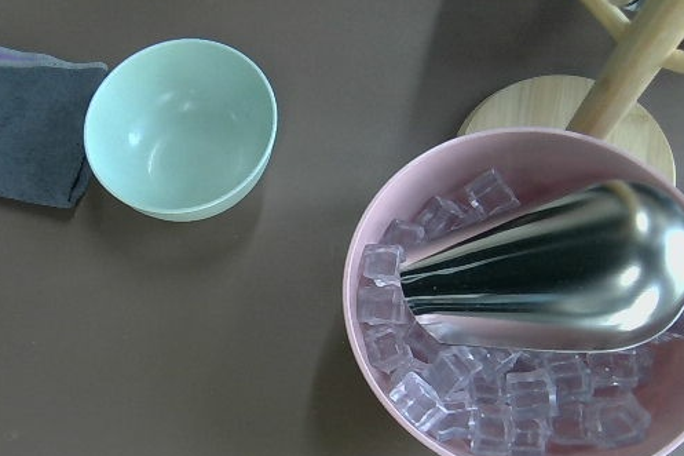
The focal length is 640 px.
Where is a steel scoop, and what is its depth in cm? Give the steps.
Location: (586, 272)
Edges: (532, 209), (578, 350)
Size in the image = sqrt((578 - 532)^2 + (350 - 209)^2) = 148 px
Real size ≈ 8.0 cm
Distance = focal length * real size / size in the image = 640 * 8.0 / 148 = 34.6 cm
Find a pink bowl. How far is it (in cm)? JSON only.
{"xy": [544, 164], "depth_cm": 37.8}
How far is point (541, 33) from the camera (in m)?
0.484
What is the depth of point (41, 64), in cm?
51.6
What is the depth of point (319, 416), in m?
0.425
